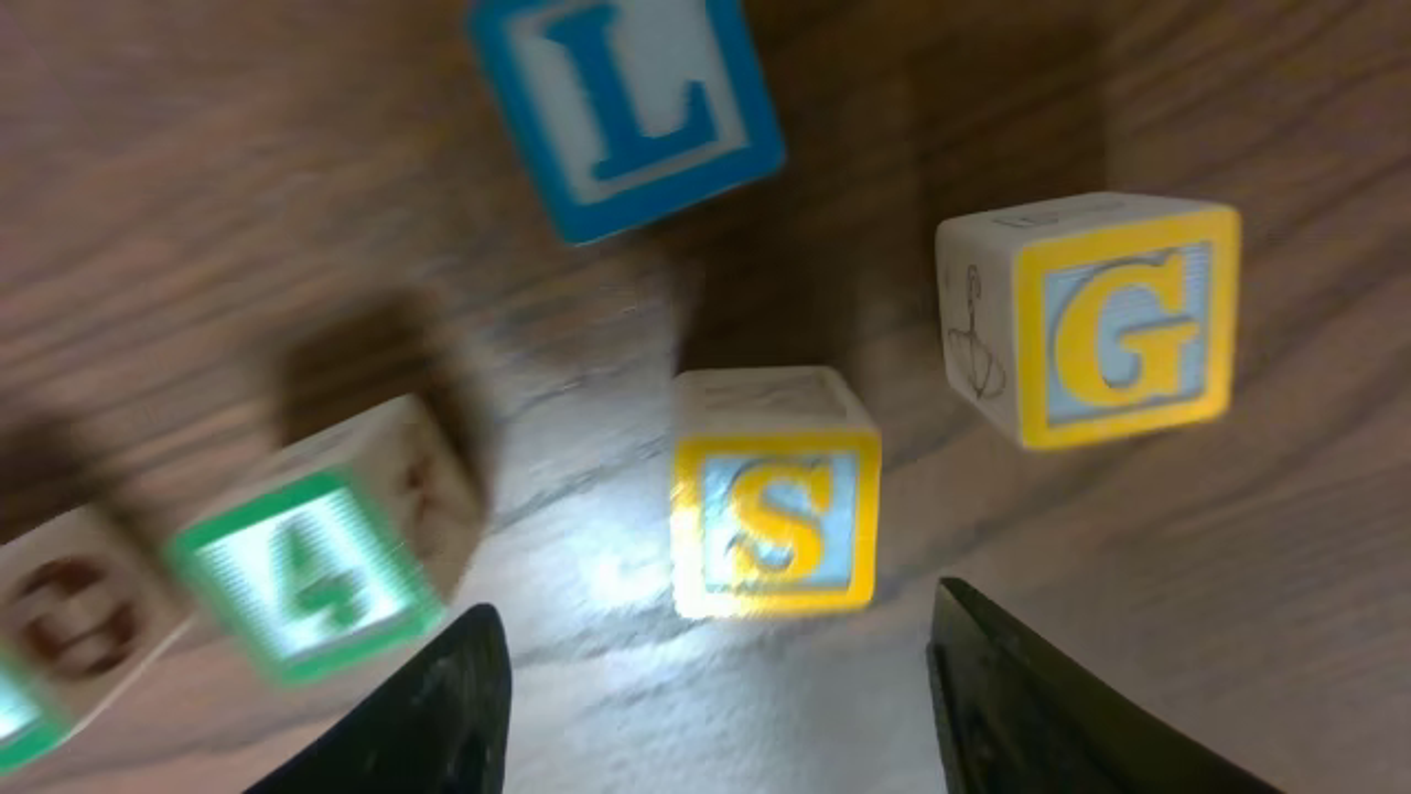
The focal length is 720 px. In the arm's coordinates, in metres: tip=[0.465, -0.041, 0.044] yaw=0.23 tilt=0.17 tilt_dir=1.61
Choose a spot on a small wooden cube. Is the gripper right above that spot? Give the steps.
Small wooden cube: at (777, 477)
Where the gripper would land: (695, 599)
Offset right in the image ≈ 0.012 m
Offset up in the image ≈ 0.020 m
Image right, in the arm's axes = (cos(yaw), sin(yaw)) = (cos(0.23), sin(0.23)) = (0.974, 0.228)
Image up, in the arm's axes = (-sin(yaw), cos(yaw)) = (-0.228, 0.974)
Move = offset right × image right + offset up × image up = 0.012 × (0.974, 0.228) + 0.020 × (-0.228, 0.974) = (0.007, 0.022) m
Goal = tip + move = (0.465, -0.041) + (0.007, 0.022) = (0.472, -0.019) m
Length of the move = √(0.007² + 0.022²) = 0.023 m
Lined up (within 0.02 m)? 0.023 ≥ 0.02, so no
